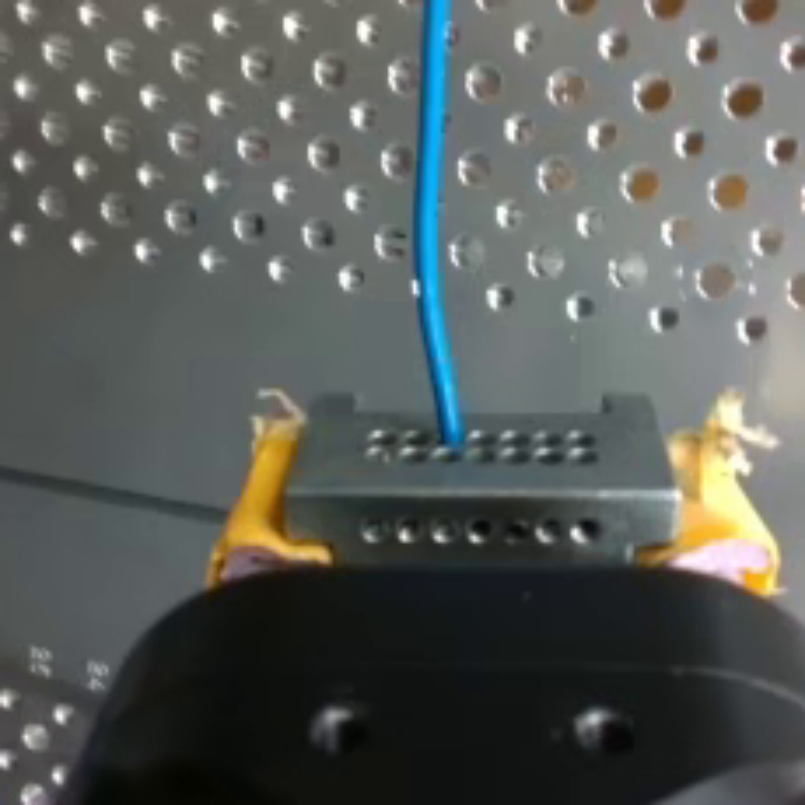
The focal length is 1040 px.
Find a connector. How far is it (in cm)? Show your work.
Position in the image: (474, 467)
Opposite edges: (288, 479), (673, 479)
Apparent size = 673 − 288 = 385 px
Actual size ≈ 4.2 cm
Depth = focal length × actual size / apparent size = 1040 × 4.2 / 385 = 11.3 cm
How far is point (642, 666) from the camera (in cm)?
7.8
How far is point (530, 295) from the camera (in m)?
0.258
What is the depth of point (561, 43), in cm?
24.7
